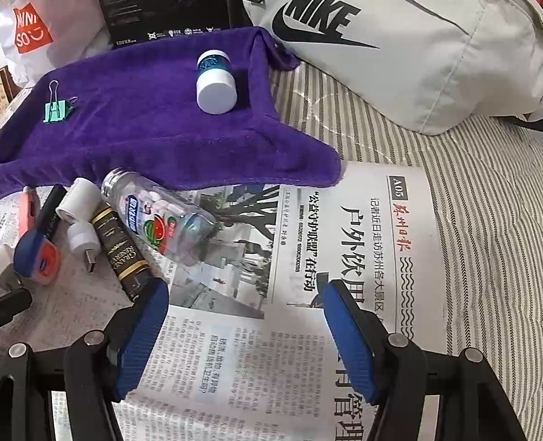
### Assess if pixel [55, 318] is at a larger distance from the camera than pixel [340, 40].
no

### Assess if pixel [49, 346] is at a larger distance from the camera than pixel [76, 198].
no

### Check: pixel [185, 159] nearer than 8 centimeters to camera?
no

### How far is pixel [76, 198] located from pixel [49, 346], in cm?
around 11.0 centimeters

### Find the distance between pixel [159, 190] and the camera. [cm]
around 16.2 centimeters

